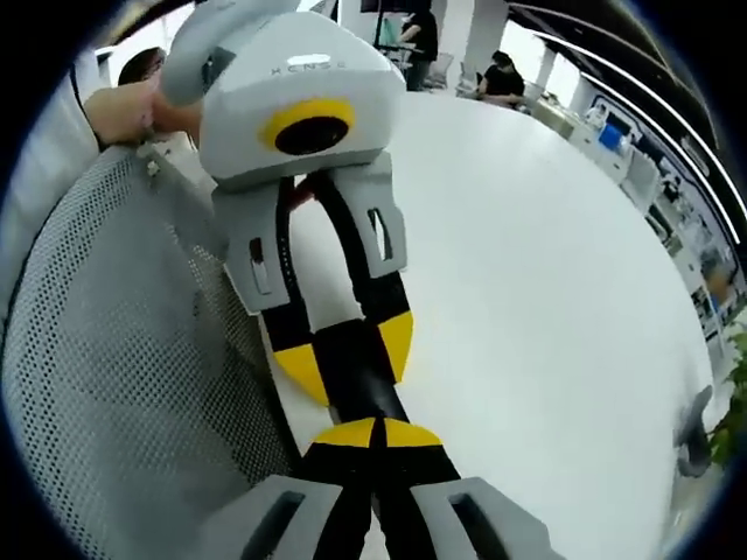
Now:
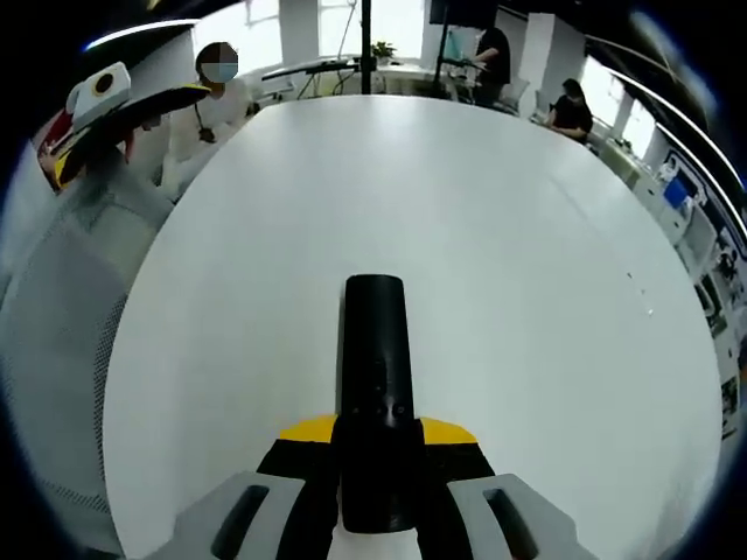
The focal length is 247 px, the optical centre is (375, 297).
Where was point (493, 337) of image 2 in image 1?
[584, 288]
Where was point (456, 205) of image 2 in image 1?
[525, 206]
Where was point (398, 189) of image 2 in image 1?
[488, 196]
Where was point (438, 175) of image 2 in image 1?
[497, 180]
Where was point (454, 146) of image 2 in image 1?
[480, 148]
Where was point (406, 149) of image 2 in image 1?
[457, 155]
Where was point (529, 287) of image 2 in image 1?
[581, 256]
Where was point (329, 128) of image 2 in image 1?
hidden
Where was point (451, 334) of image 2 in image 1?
[572, 292]
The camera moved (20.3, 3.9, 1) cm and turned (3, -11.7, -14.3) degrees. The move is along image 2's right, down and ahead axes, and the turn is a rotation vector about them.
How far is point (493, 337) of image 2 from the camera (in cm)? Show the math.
Same point in image 1: (584, 288)
Lens distortion: too large to triangulate
Depth by eye ≈ 15.1 cm
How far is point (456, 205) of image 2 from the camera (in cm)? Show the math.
Same point in image 1: (525, 206)
Lens distortion: too large to triangulate
Depth by eye ≈ 22.5 cm
